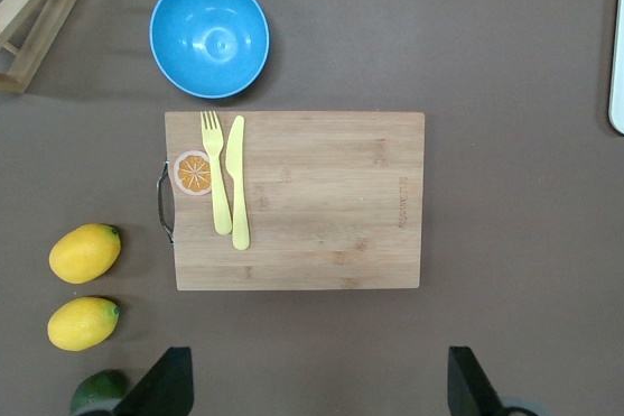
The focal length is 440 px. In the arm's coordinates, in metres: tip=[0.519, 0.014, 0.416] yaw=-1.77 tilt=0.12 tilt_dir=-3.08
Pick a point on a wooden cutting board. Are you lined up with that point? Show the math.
Wooden cutting board: pixel (334, 178)
Where the gripper would land: (331, 176)
Offset right in the picture: about 0.005 m
Offset up in the picture: about -0.003 m
Picture right, in the arm's axes = (cos(yaw), sin(yaw)) = (cos(-1.77), sin(-1.77)) = (-0.198, -0.980)
Picture up, in the arm's axes = (-sin(yaw), cos(yaw)) = (0.980, -0.198)
Move = offset right * picture right + offset up * picture up = 0.005 * (-0.198, -0.980) + (-0.003) * (0.980, -0.198) = (-0.004, -0.004) m
Goal = tip + move = (0.519, 0.014) + (-0.004, -0.004) = (0.515, 0.010) m
Length of the move = sqrt((-0.004)^2 + (-0.004)^2) = 0.006 m
Lined up (within 0.02 m)? 0.006 < 0.02, so yes
